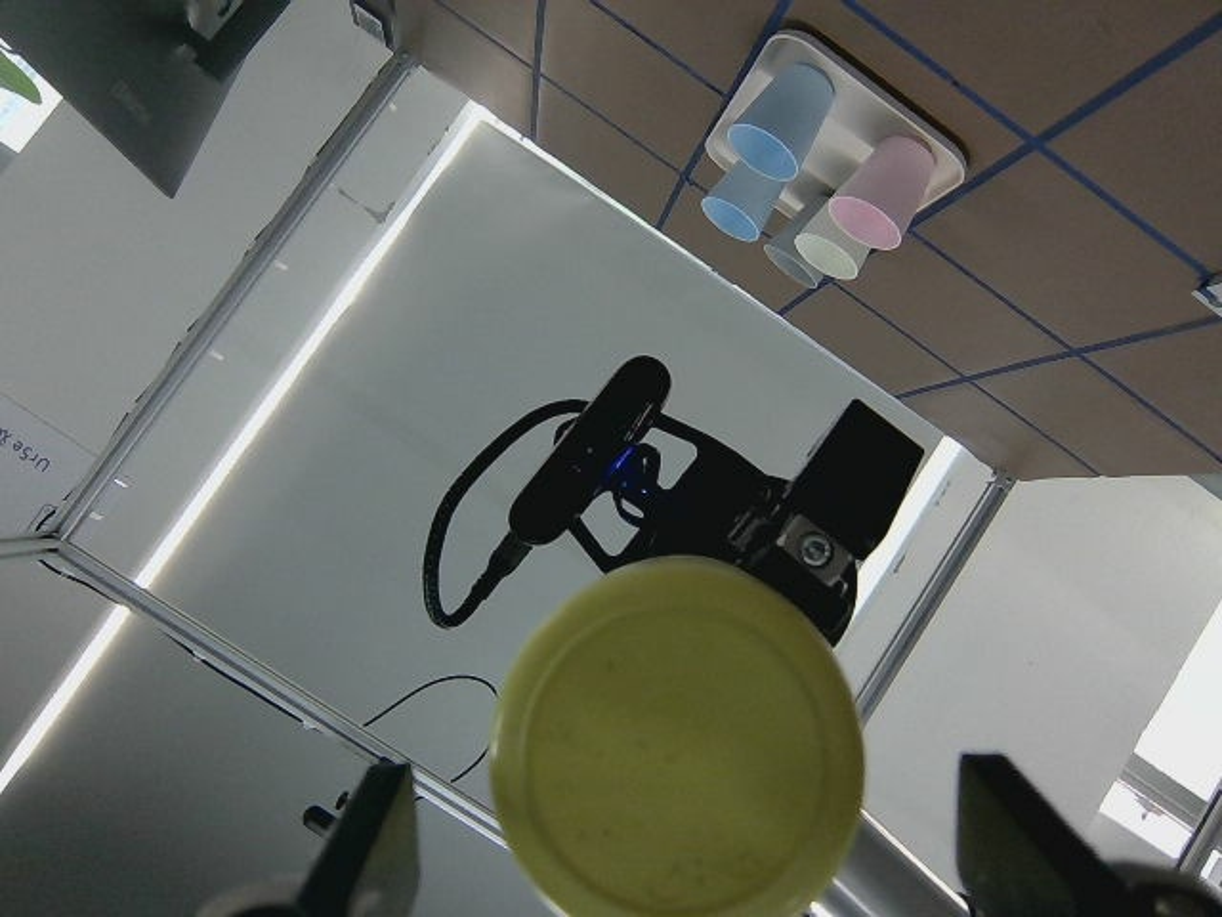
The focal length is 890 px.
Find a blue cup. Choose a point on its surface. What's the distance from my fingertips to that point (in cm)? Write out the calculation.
Where the fingertips would meet: pixel (680, 778), depth ~ 16.0 cm
Blue cup: pixel (778, 125), depth ~ 80.0 cm
Forward = object depth - fingertip depth = 80.0 - 16.0 = 64.0 cm
Right of the fingertips ~ 13.5 cm
Down from the fingertips ~ -35.8 cm
Total distance = sqrt(forward**2 + right**2 + down**2) = sqrt(64.0**2 + 13.5**2 + (-35.8)**2) = 74.6 cm
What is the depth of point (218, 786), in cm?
240.7
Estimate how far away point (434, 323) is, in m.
2.50
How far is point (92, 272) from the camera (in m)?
2.45
